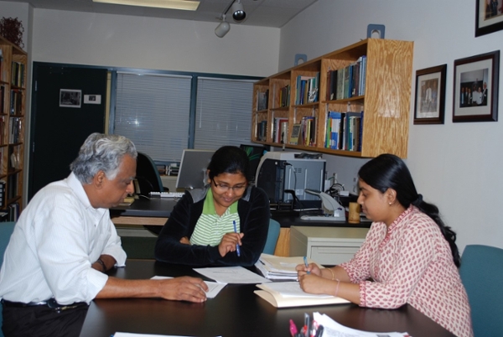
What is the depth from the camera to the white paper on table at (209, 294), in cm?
191.2
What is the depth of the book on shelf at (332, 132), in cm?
424.6
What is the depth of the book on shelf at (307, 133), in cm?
491.4
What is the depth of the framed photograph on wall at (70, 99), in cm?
708.6
